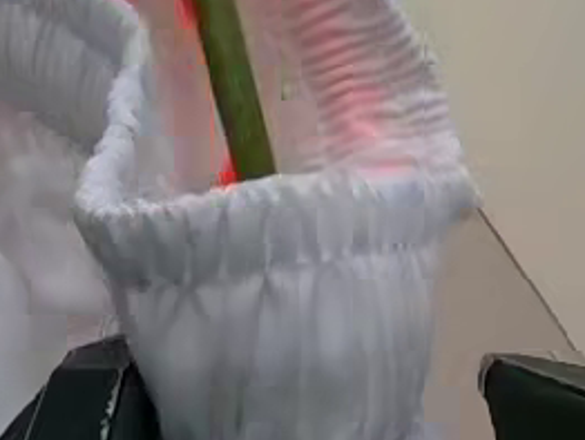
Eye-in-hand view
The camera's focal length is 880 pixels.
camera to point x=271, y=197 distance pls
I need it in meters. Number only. 0.073
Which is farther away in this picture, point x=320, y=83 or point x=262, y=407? point x=320, y=83
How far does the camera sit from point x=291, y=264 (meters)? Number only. 0.075
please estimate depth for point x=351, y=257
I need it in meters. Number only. 0.078
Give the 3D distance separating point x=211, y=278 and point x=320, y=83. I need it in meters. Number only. 0.060
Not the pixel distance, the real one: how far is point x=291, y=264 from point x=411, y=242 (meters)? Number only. 0.014
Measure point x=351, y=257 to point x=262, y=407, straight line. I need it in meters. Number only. 0.015
